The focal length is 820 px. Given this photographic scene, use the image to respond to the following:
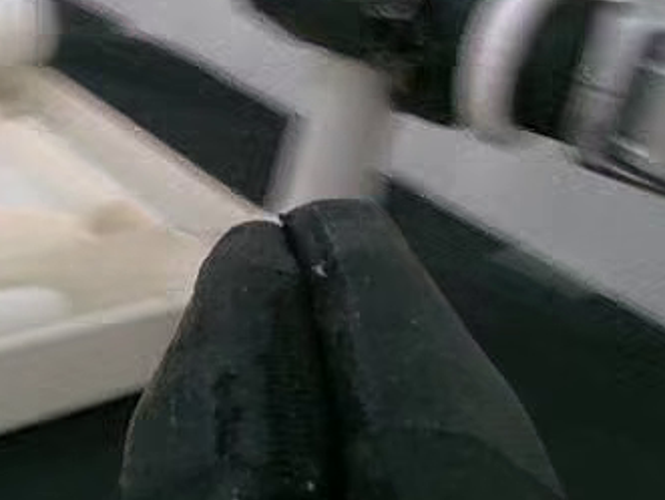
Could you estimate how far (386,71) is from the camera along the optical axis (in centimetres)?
29.4

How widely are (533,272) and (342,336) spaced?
0.46 metres

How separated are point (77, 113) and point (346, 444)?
1.331ft

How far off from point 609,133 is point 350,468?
0.770ft

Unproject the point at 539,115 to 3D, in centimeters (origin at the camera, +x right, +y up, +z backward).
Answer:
(7.0, 4.7, -28.3)

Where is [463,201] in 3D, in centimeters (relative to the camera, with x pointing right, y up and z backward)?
(8.8, 3.5, -56.6)

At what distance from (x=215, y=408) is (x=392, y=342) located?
0.051 ft

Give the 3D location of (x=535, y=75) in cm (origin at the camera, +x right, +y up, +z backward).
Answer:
(6.7, 5.9, -27.4)

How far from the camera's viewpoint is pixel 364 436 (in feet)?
0.21

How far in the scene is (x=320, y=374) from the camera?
0.07 metres

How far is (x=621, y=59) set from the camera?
264 millimetres

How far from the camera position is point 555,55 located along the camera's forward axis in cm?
27.0

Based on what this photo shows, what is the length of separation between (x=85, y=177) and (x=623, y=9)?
0.900 ft

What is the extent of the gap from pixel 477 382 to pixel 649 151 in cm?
22.6

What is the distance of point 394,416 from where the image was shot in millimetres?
64

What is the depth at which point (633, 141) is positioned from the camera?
27.1cm

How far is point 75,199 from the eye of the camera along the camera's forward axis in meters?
0.40

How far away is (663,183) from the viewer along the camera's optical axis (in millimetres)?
273
